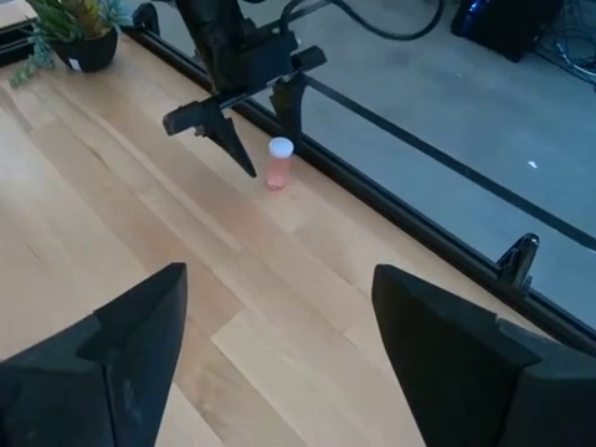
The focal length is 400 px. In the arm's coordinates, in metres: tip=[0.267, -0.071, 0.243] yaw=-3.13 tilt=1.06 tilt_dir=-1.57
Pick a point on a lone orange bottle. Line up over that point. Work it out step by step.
Lone orange bottle: at (278, 162)
Spot straight below the gripper: below the image
Error right in the image ~ 0.031 m
Error up in the image ~ 0.283 m
Image right, in the arm's axes = (cos(yaw), sin(yaw)) = (cos(-3.13), sin(-3.13)) = (-1.000, -0.012)
Image up, in the arm's axes = (-sin(yaw), cos(yaw)) = (0.012, -1.000)
Move = error right * image right + error up * image up = 0.031 * (-1.000, -0.012) + 0.283 * (0.012, -1.000) = (-0.028, -0.283) m
Goal = tip + move = (0.267, -0.071) + (-0.028, -0.283) = (0.239, -0.354) m
Length of the move = sqrt((-0.028)**2 + (-0.283)**2) = 0.284 m
Lined up to begin with (within 0.02 m)? 0.284 >= 0.02, so no
